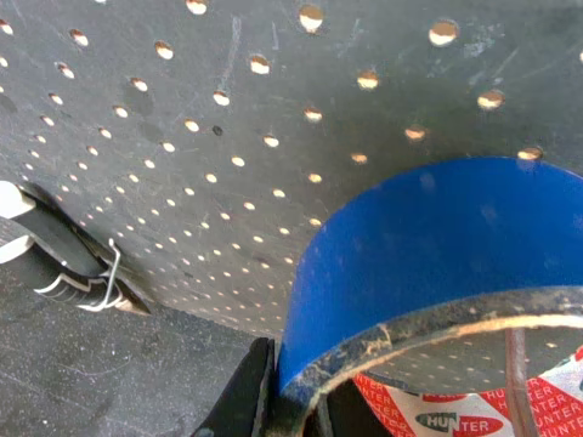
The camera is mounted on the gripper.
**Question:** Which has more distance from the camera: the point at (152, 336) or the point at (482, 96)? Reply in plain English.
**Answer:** Of the point at (482, 96) and the point at (152, 336), the camera is farther from the point at (152, 336).

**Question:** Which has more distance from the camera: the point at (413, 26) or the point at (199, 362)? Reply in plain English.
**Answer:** Of the point at (199, 362) and the point at (413, 26), the camera is farther from the point at (199, 362).

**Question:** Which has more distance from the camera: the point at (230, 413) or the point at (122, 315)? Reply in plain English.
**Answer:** Of the point at (122, 315) and the point at (230, 413), the camera is farther from the point at (122, 315).

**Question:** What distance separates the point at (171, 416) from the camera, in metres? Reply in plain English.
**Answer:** The camera is separated from the point at (171, 416) by 0.303 m.

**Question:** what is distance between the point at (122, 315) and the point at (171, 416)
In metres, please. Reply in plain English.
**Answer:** The vector from the point at (122, 315) to the point at (171, 416) has a length of 0.099 m.

